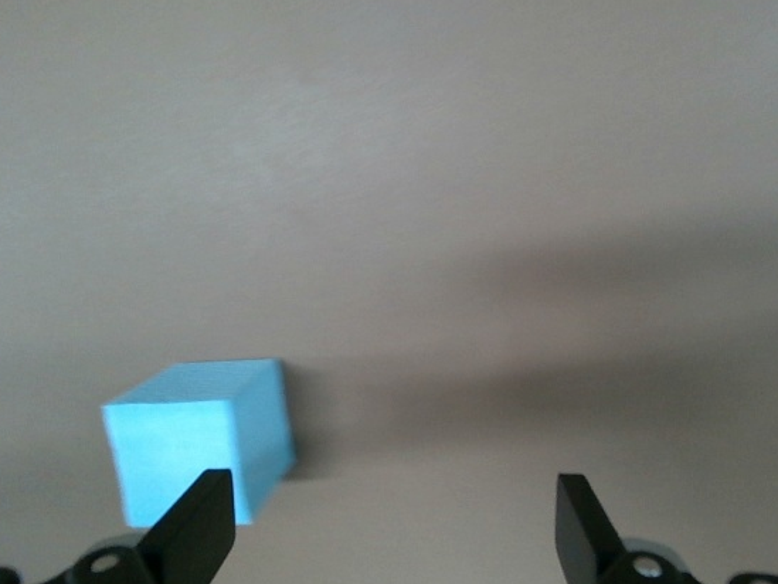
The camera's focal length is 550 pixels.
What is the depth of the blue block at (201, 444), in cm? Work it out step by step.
Physical size: about 8.2 cm
Edges: (114, 457), (290, 432)
Size in the image = sqrt((290 - 114)^2 + (457 - 432)^2) = 178 px
Depth = focal length * physical size / size in the image = 550 * 8.2 / 178 = 25.3 cm
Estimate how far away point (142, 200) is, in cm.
28.3
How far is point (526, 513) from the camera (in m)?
0.30
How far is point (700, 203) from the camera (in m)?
0.26
